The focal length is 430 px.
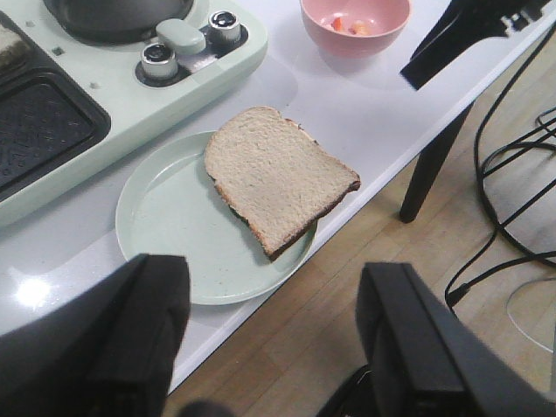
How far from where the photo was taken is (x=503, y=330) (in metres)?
1.149

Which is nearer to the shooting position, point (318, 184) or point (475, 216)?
point (318, 184)

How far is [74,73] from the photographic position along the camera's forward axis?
42.0 centimetres

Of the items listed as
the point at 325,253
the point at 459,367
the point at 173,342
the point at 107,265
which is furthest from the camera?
the point at 325,253

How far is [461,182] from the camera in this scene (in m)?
1.383

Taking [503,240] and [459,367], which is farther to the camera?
[503,240]

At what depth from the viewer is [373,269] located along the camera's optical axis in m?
0.108

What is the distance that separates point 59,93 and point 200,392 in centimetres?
83.8

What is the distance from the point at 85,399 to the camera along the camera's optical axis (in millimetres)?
74

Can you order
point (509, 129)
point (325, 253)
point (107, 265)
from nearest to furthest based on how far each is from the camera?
point (107, 265) < point (325, 253) < point (509, 129)

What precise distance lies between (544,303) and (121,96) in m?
1.230

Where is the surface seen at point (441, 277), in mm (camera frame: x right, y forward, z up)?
(458, 1214, -192)

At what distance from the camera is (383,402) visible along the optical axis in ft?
0.304

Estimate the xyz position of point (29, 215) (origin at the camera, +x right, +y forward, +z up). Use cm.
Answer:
(-23.2, 40.3, -0.6)

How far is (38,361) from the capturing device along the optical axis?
0.068 m

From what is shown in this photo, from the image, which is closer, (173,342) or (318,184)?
(173,342)

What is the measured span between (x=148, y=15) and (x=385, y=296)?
0.450 meters

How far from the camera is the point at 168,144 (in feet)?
1.405

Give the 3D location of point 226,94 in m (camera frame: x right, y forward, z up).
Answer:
(-0.060, 0.498, 0.133)

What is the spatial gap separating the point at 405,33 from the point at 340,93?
152 millimetres

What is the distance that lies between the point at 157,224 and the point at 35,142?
0.127 metres

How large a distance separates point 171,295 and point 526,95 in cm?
182.5

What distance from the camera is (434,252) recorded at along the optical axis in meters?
1.254
